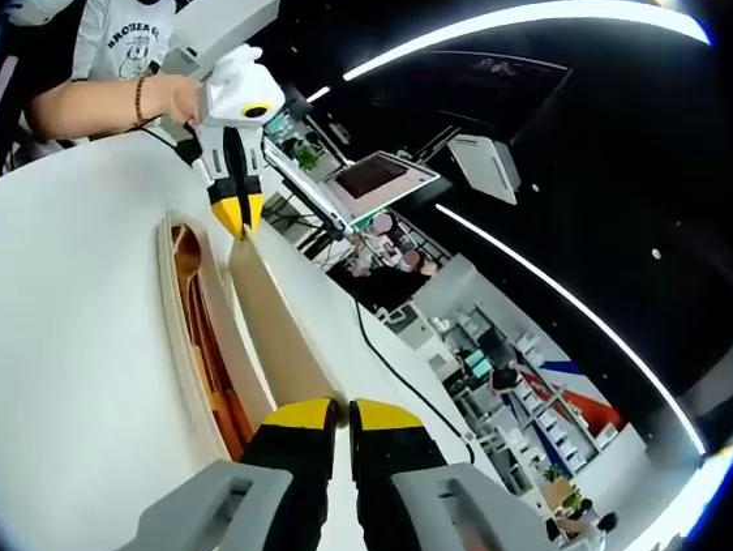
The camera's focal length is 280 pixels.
I need to know: is point (215, 210) over 0.1 m from the camera? yep
From the camera's point of view, is point (552, 277) or point (527, 187) farther away? Answer in a sentence. Point (552, 277) is the more distant one.
How far is point (527, 187) away from point (215, 210)? Answer in a sentence. I get 3.59 m.
which is deeper point (305, 311) or point (487, 184)
Answer in a sentence. That would be point (487, 184).
How far do you reckon point (326, 86) is from point (487, 184)? Tell me briefly. Estimated: 3.23 m.
distance camera point (326, 86)
Tell me briefly. Roughly 4.02 m.
